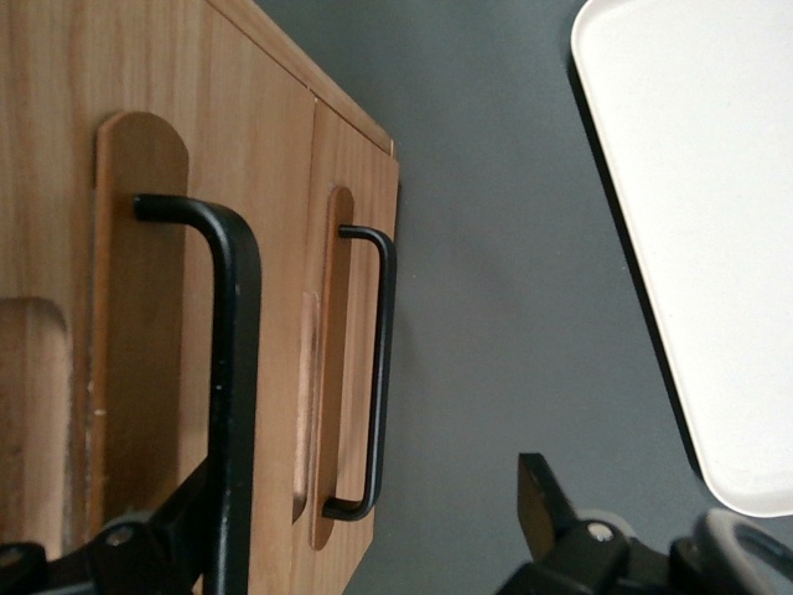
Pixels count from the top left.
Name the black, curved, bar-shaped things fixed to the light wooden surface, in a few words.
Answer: Black cabinet or drawer handles
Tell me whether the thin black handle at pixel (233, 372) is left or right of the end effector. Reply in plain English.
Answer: Left, I think.
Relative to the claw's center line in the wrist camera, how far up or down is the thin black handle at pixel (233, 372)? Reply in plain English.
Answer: Estimate: 0.038 m up.
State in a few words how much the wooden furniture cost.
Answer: Can't tell from the photo
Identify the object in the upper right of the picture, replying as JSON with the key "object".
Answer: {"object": "white tray"}
